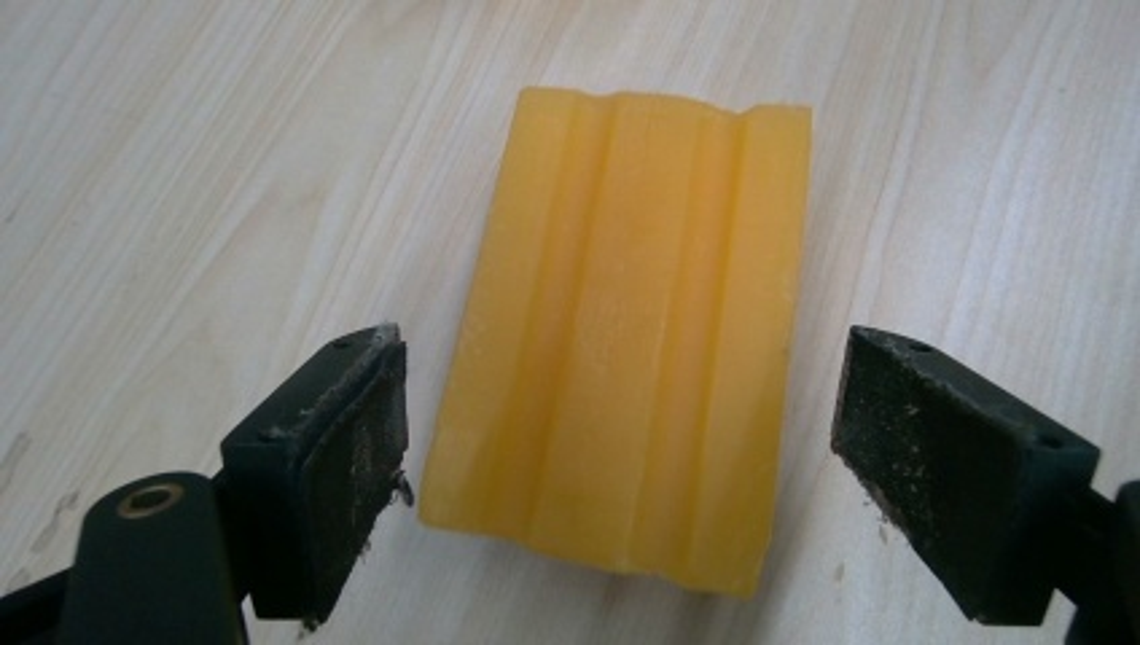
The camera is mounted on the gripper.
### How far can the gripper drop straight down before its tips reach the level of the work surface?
About 4.0 cm.

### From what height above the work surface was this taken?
About 15.2 cm.

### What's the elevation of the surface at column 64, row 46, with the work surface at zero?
About 0.0 cm.

